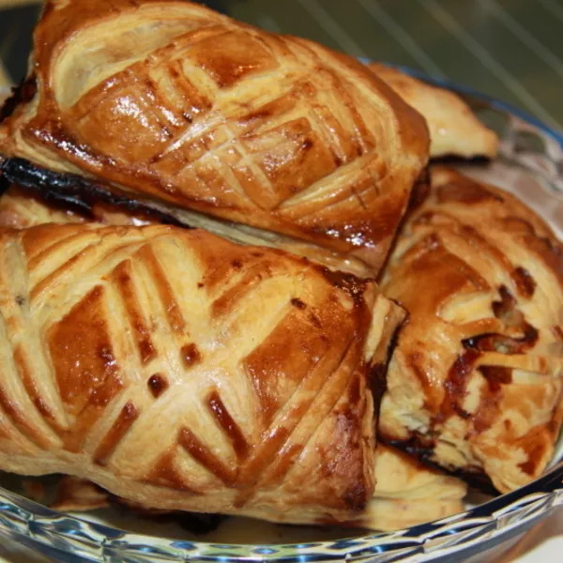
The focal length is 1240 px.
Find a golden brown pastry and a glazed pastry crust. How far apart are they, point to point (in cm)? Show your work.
Golden brown pastry: at (380, 513), depth ≈ 35.0 cm
Glazed pastry crust: at (442, 116), depth ≈ 40.2 cm
Offset across the image ≈ 12.1 cm
Depth offset = 40.2 - 35.0 = 5.2 cm
Straight-line distance = √(offset across the image² + depth offset²) = √(12.1² + 5.2²) = 13.2 cm
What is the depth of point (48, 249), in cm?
33.0
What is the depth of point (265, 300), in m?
0.32
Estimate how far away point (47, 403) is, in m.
0.31
